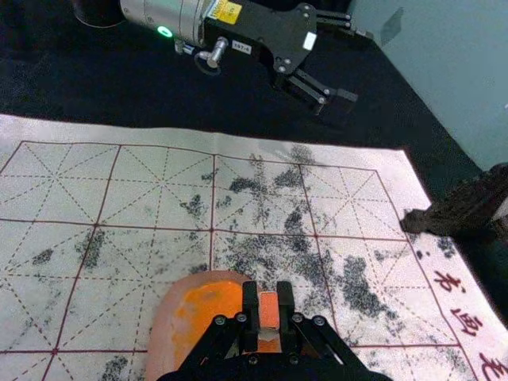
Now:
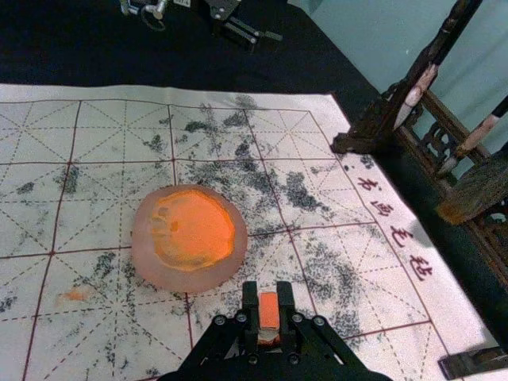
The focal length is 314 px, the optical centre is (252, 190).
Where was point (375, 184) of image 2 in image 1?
[457, 282]
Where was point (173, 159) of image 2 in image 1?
[211, 230]
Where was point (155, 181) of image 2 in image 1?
[187, 257]
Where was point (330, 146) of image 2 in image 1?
[400, 222]
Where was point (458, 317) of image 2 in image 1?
out of view
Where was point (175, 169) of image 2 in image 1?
[212, 243]
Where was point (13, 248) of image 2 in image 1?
[13, 339]
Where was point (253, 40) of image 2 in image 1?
[322, 100]
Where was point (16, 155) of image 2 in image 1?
[42, 210]
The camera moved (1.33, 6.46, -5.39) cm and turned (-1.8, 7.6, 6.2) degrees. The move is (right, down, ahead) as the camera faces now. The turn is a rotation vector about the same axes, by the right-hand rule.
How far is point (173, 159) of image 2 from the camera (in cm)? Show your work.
Match in image 1: (211, 230)
Lens distortion: small
Without the rotation = (211, 230) rotated by (1.8, -7.6, -6.2) degrees = (172, 227)
Shift in y = 227 - 159 = 68 px
Pixels from centre = 227 - 190 = 37 px
Depth = (focal length × move down - pixels from centre × move ahead) / shift = (314 × 6.46 - 37 × (-5.39)) / 68 = (2028.44 - (-199.43)) / 68 = 2227.87 / 68 = 32.8 cm
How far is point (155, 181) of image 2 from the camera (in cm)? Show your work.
Match in image 1: (187, 257)
Lens distortion: small
Without the rotation = (187, 257) rotated by (1.8, -7.6, -6.2) degrees = (150, 258)
Shift in y = 258 - 181 = 77 px
Pixels from centre = 258 - 190 = 68 px
Depth = (focal length × move down - pixels from centre × move ahead) / shift = (314 × 6.46 - 68 × (-5.39)) / 77 = (2028.44 - (-366.52)) / 77 = 2394.96 / 77 = 31.1 cm
